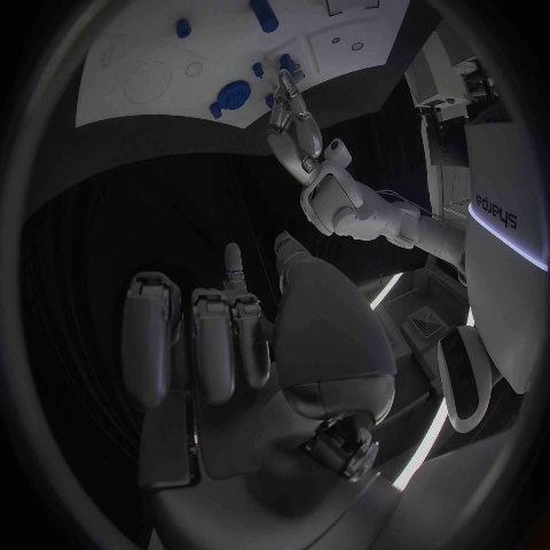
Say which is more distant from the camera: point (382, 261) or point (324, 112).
Point (382, 261)
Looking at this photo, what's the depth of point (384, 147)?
Approximately 36.4 inches
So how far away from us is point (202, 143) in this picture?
Approximately 13.1 inches
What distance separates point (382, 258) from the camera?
Approximately 45.8 inches
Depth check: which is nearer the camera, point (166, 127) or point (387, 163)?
Point (166, 127)
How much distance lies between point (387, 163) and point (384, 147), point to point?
Approximately 4.8 inches
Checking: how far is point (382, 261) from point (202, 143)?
Approximately 57.2 inches
